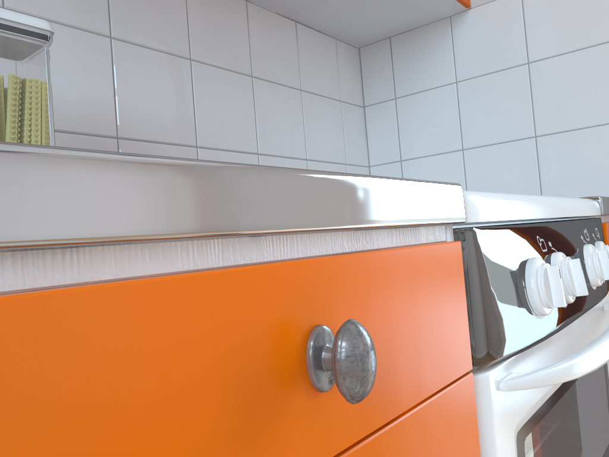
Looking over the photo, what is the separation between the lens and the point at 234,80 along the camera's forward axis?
120 centimetres

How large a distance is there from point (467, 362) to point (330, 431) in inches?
7.3

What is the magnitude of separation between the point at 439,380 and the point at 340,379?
155mm

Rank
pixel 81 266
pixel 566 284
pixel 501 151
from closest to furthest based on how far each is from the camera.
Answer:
pixel 81 266 < pixel 566 284 < pixel 501 151

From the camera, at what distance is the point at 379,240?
35 centimetres

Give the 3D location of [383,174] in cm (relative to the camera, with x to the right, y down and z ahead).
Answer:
(29, -15, 159)

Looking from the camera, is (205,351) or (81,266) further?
(205,351)

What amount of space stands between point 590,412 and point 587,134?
753mm

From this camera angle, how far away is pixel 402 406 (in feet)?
1.09

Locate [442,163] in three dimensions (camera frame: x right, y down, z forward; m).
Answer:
(0.43, -0.16, 1.47)

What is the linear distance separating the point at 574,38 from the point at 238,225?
51.8 inches

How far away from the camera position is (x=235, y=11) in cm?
123

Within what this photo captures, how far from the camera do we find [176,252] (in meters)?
0.22

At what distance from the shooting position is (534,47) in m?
1.31

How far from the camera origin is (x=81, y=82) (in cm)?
91

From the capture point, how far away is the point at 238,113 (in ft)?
3.96

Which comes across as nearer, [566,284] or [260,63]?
[566,284]

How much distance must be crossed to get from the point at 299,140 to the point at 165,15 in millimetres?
462

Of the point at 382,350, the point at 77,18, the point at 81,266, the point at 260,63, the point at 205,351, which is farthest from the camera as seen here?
the point at 260,63

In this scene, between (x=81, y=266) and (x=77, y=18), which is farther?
(x=77, y=18)

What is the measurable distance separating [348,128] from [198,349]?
4.60ft

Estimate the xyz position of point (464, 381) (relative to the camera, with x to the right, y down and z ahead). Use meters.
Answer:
(0.14, 0.12, 0.41)

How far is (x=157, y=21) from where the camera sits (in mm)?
1051
